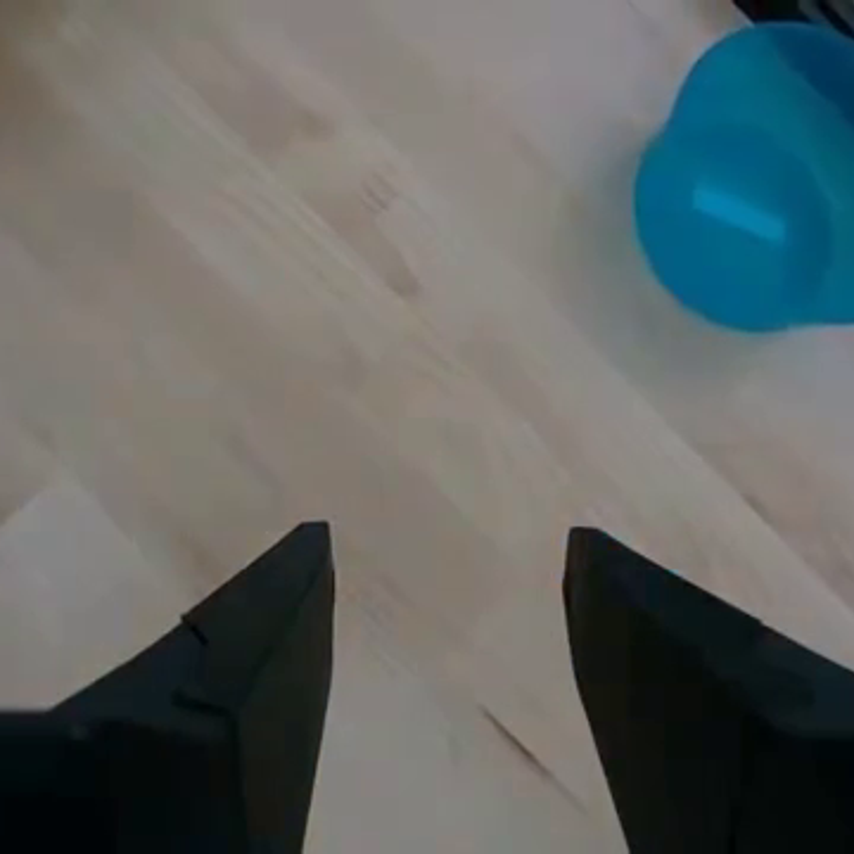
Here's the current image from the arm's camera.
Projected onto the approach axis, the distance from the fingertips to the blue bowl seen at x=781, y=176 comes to 0.250 m.
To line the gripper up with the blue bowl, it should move 0.169 m right and 0.042 m up.
